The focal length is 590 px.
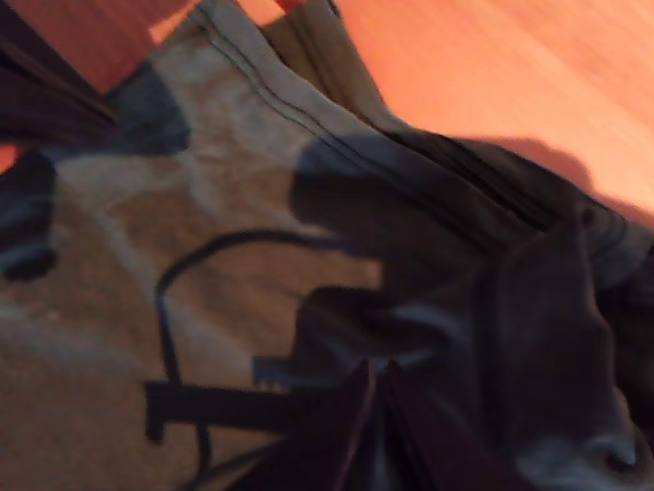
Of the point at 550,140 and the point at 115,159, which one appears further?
the point at 115,159

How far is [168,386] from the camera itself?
208 mm

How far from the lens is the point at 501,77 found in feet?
0.645

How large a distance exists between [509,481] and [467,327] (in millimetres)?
86

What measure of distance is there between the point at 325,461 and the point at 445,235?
117 mm

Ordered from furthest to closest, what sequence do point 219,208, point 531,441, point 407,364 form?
point 219,208
point 407,364
point 531,441

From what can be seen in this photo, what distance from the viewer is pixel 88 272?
0.223m

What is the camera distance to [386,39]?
21.0 centimetres

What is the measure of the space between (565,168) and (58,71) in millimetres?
147

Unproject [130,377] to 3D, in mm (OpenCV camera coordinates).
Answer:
(-68, 46, 212)

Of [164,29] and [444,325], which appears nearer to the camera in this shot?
[444,325]

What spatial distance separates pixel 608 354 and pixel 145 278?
15.3cm

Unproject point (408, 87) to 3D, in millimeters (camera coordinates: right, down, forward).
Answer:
(28, -55, 205)

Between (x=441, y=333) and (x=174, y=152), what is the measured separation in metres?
0.116

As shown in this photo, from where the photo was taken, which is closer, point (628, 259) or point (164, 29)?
point (628, 259)

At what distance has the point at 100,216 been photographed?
224 millimetres

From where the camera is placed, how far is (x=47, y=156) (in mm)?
231

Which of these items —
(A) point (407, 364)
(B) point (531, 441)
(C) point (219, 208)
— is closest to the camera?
(B) point (531, 441)

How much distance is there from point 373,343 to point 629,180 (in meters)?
0.095

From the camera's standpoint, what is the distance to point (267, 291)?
0.675ft

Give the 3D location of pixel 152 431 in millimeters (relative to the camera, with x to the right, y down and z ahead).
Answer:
(-59, 63, 207)

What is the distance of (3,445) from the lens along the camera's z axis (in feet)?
0.721

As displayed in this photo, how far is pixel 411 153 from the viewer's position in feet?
0.640
